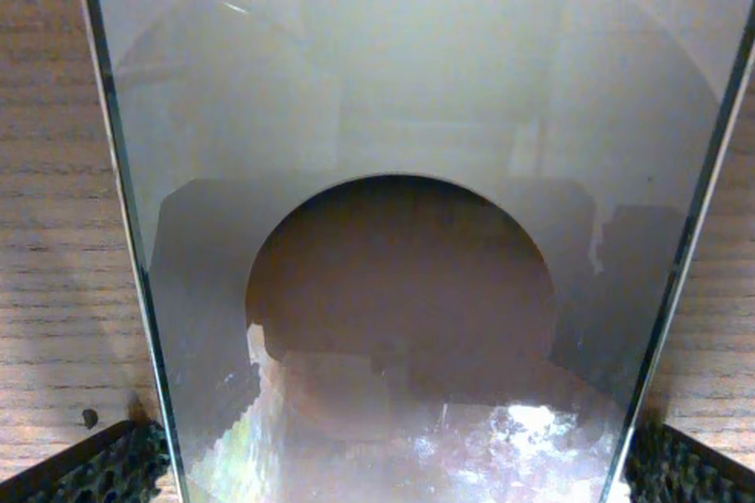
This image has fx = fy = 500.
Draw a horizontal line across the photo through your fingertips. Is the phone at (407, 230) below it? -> no
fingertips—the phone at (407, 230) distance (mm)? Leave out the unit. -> 46
